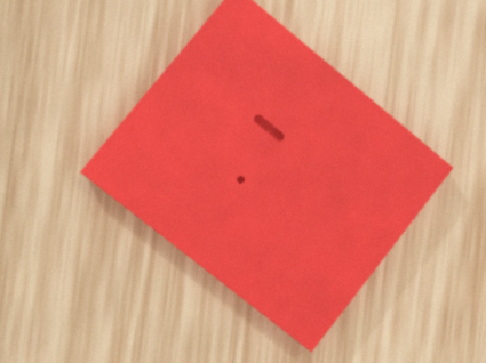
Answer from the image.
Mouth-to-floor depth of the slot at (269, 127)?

approx. 4 millimeters

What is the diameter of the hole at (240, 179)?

approx. 4 millimeters

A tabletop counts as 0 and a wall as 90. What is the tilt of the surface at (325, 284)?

approx. 0 deg

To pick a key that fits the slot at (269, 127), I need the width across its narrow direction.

approx. 5 millimeters

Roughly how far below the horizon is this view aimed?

approx. 87 deg

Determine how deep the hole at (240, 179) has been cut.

approx. 3 millimeters

